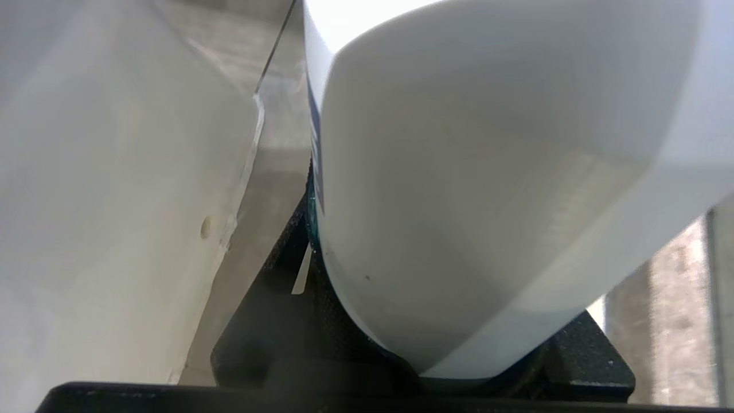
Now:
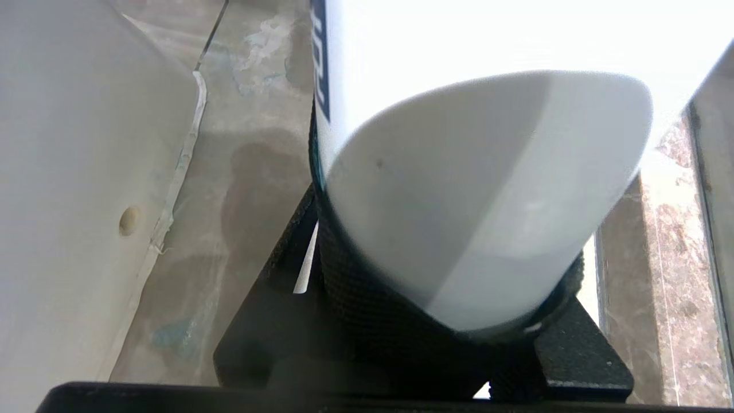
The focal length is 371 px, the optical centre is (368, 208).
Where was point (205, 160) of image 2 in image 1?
[263, 173]
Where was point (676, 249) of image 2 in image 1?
[676, 269]
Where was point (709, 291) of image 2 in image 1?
[705, 308]
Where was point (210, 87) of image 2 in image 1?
[268, 109]
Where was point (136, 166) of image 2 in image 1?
[212, 180]
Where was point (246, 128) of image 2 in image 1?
[297, 146]
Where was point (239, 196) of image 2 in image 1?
[291, 205]
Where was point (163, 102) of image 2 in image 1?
[233, 126]
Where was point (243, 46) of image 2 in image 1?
[295, 71]
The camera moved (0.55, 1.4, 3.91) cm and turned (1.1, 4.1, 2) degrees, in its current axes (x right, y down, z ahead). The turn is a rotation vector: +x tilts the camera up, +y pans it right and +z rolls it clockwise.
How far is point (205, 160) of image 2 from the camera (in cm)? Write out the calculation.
Match in image 1: (263, 173)
Lens distortion: small
Without the rotation = (263, 173) rotated by (-1.1, -4.1, -2) degrees = (233, 184)
Shift in x = 233 − 205 = 28 px
Pixels from centre = 233 − 368 = -135 px
Depth = (focal length × move right − pixels from centre × move ahead) / shift = (371 × 0.55 − (-135) × 3.91) / 28 = (204.05 − (-527.85)) / 28 = 731.9 / 28 = 26.1 cm
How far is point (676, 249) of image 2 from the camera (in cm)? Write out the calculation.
Match in image 1: (676, 269)
Lens distortion: small
Without the rotation = (676, 269) rotated by (-1.1, -4.1, -2) degrees = (636, 263)
Shift in x = 636 − 676 = -40 px
Pixels from centre = 636 − 368 = 268 px
Depth = (focal length × move right − pixels from centre × move ahead) / shift = (371 × 0.55 − 268 × 3.91) / (-40) = (204.05 − 1047.88) / (-40) = -843.83 / (-40) = 21.1 cm
